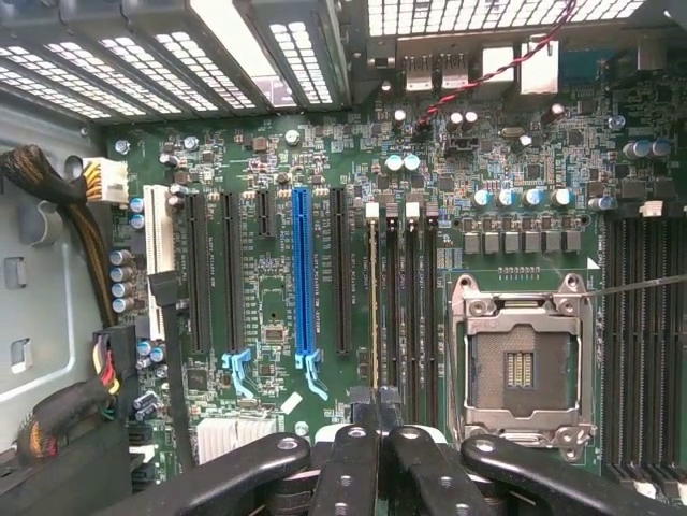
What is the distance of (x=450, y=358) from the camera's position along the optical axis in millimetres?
228

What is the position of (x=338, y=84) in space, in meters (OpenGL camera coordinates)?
(-0.002, 0.084, -0.197)

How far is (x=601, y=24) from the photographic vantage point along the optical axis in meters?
0.185

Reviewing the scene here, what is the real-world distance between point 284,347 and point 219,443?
0.220 ft

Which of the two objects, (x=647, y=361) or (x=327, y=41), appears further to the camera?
(x=647, y=361)

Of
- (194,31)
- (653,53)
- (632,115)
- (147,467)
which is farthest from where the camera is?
(147,467)

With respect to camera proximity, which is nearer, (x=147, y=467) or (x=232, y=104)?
(x=232, y=104)

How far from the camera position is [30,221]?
0.658 ft

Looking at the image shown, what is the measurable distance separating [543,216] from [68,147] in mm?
259

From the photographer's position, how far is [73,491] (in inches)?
7.44

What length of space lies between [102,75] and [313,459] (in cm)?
17.4

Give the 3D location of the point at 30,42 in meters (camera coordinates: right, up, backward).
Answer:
(-0.107, 0.076, -0.144)

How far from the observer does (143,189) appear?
0.752ft

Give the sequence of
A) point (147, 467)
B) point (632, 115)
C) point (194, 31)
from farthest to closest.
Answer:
point (147, 467)
point (632, 115)
point (194, 31)

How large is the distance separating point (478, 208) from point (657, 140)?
9.5 cm

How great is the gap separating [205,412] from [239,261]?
0.305 feet

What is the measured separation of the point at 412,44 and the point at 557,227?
0.120 meters

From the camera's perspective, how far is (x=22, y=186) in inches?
7.17

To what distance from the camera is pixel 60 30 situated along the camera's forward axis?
13.7 cm

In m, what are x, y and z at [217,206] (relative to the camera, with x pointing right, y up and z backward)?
(-0.072, 0.032, -0.242)

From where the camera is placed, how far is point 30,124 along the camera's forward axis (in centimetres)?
20.3

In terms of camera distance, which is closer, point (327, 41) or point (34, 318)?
point (327, 41)

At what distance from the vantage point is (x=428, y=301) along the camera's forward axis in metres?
0.232
